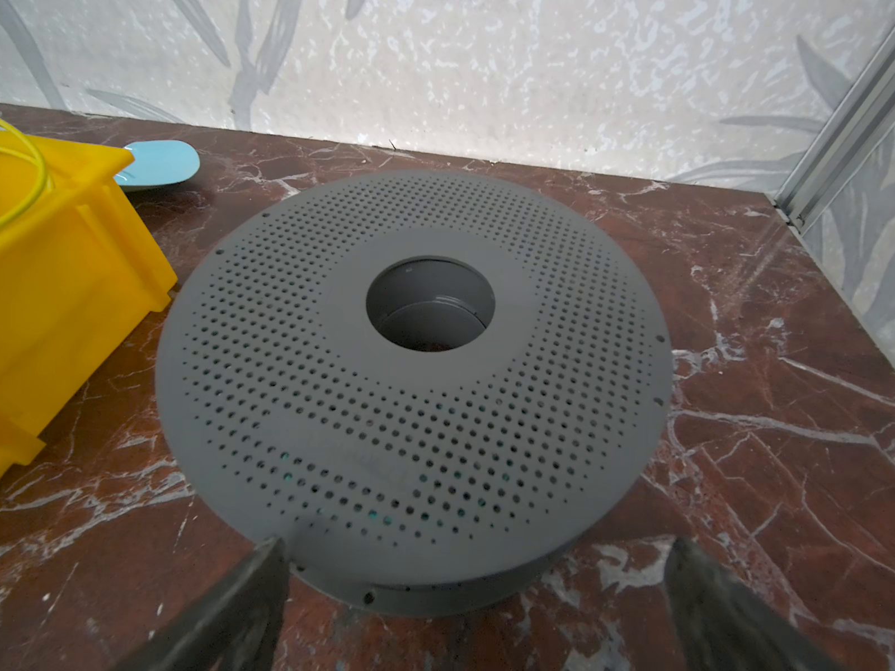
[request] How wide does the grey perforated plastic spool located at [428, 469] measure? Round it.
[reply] 8 in
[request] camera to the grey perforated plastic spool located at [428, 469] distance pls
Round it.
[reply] 5 in
